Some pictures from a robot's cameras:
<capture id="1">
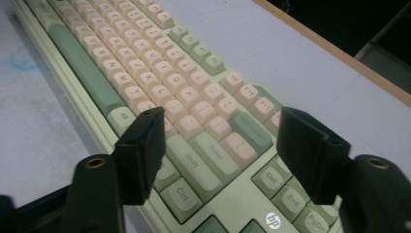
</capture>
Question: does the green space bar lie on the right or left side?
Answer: left

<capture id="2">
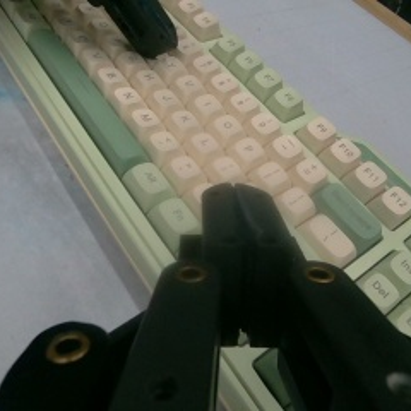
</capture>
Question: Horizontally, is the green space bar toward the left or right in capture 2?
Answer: left

